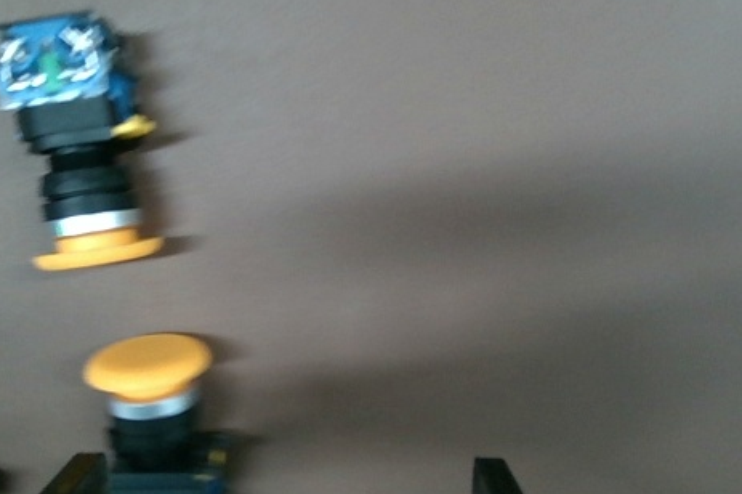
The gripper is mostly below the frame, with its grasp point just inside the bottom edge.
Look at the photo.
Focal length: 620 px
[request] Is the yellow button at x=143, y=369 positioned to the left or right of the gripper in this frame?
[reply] Left.
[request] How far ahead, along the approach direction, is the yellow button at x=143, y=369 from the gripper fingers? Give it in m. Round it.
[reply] 0.04 m.
